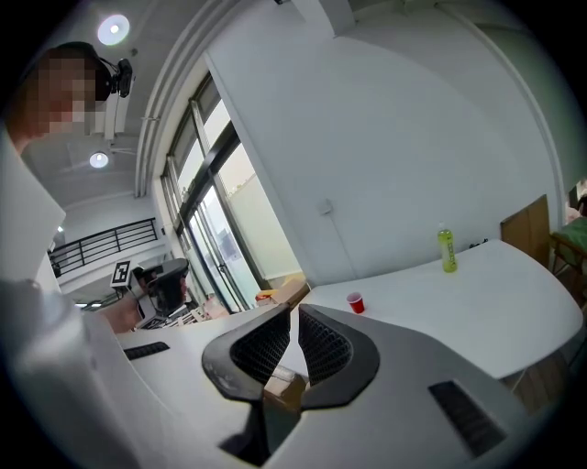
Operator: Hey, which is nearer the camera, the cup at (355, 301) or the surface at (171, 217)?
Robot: the cup at (355, 301)
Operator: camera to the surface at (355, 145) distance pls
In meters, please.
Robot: around 0.691 metres
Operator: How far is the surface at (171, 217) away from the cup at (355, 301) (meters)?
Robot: around 4.738 metres
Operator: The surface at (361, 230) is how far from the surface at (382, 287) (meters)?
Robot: around 0.351 metres
